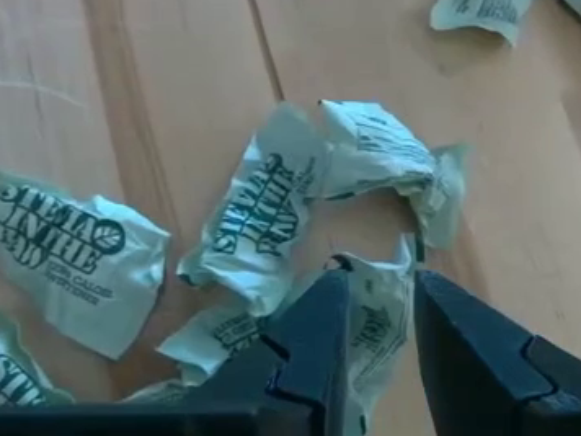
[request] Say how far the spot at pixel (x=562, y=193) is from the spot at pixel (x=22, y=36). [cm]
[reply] 15.5 centimetres.
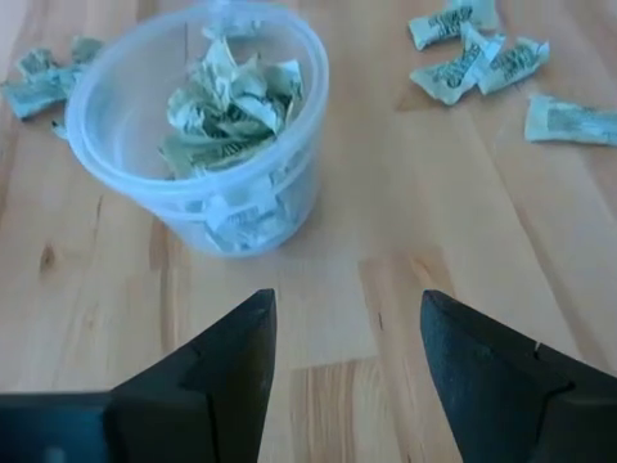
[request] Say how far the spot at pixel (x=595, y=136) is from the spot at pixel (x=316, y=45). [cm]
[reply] 16.9 centimetres.
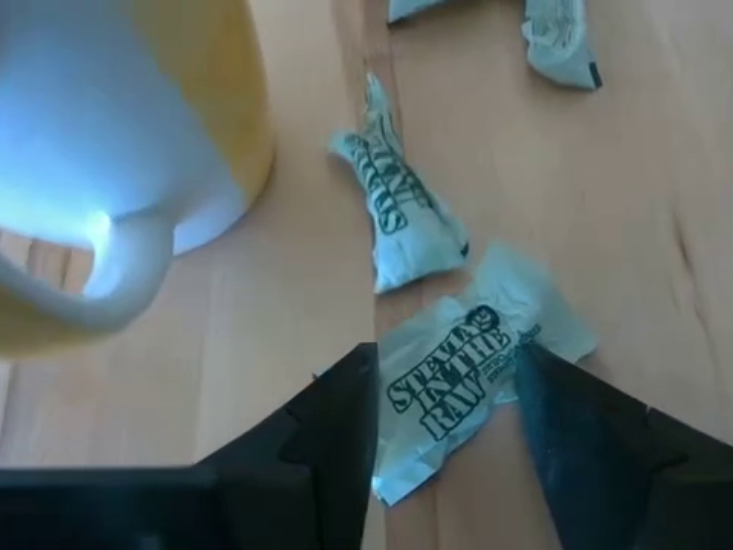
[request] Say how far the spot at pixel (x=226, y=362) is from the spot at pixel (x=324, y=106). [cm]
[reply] 8.1 centimetres.
